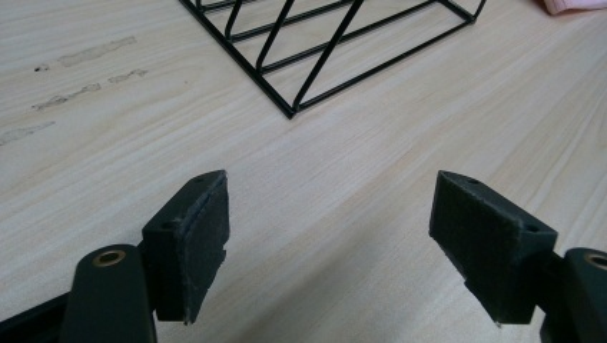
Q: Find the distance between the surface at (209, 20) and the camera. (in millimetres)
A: 189 millimetres.
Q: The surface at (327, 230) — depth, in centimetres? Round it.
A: 14 centimetres.
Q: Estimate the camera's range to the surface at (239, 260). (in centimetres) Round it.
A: 13 centimetres.
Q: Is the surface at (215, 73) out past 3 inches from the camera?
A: Yep.
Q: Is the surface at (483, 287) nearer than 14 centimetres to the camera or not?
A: Yep.
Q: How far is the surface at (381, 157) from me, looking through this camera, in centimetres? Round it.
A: 16 centimetres.
